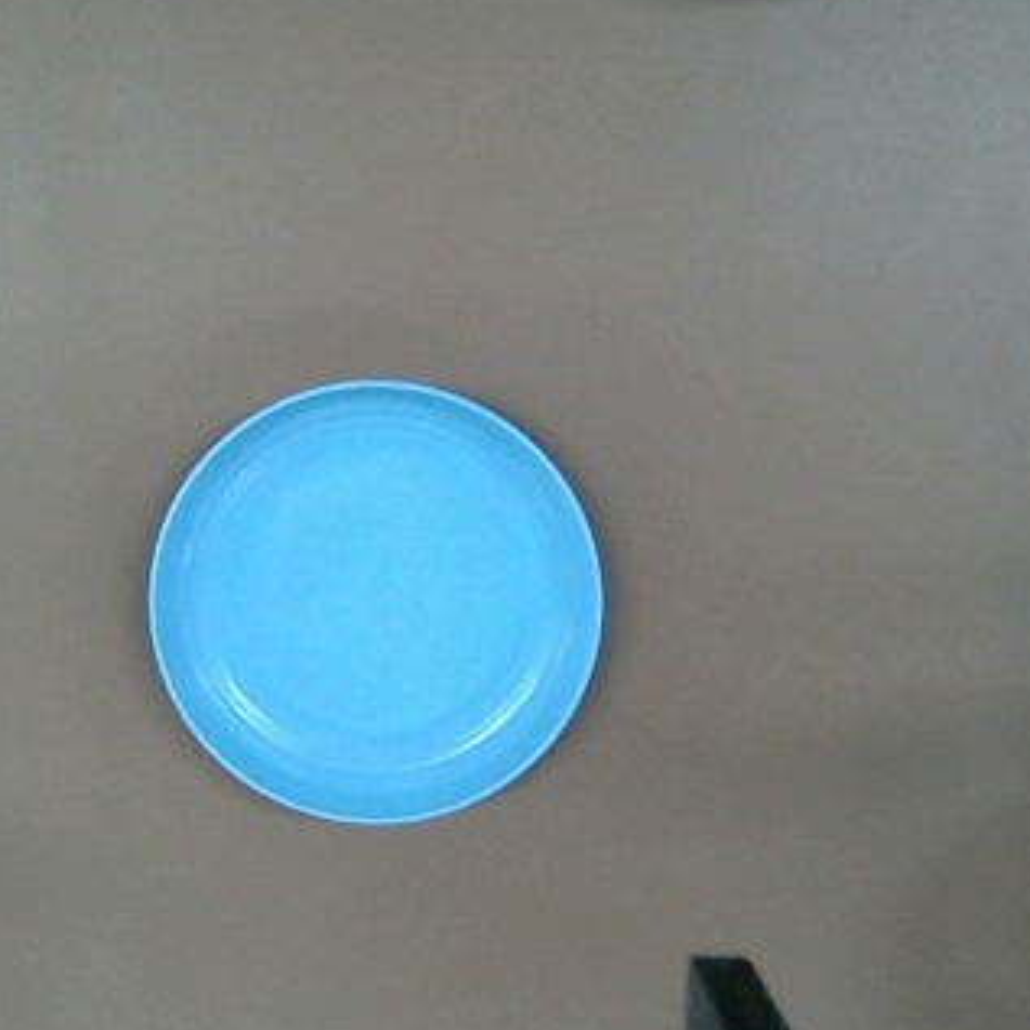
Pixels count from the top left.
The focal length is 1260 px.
Q1. Would a ruler show the blue plate as wider than 100 mm? Yes or no?
A1. Yes

Q2. How far back from the lens is the blue plate? Tell me briefly.
A2. 563 mm or so.

